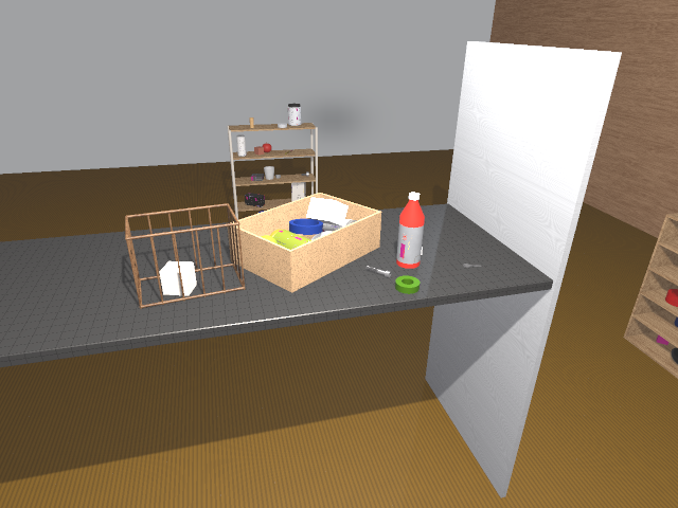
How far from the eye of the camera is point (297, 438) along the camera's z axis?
1.918 metres

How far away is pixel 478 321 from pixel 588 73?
2.995ft

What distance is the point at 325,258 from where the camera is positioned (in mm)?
1283

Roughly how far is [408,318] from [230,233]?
1639mm

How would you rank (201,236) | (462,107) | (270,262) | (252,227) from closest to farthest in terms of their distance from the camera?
(270,262), (252,227), (201,236), (462,107)

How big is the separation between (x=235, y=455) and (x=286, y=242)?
1.014 meters

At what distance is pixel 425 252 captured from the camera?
144.6 cm

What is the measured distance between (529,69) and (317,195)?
730 mm

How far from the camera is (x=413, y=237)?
1306 mm

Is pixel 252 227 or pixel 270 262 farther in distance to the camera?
pixel 252 227

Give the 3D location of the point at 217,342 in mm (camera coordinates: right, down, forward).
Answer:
(-646, 471, 2484)

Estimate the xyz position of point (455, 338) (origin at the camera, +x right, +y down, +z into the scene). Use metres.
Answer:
(0.474, 0.344, 1.908)

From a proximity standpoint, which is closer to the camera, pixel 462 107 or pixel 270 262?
pixel 270 262

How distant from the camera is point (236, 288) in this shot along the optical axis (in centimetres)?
122.0

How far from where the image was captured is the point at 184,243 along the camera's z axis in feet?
4.841

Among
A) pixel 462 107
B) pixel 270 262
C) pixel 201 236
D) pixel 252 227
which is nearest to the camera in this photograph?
pixel 270 262

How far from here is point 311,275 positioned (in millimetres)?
1260

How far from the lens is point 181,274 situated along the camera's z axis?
1.168 m

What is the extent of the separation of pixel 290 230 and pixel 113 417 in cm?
130.4

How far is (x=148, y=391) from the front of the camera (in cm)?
215.1

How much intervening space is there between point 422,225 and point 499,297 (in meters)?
0.462

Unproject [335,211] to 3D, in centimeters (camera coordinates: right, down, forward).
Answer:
(-1.1, -12.6, 136.9)
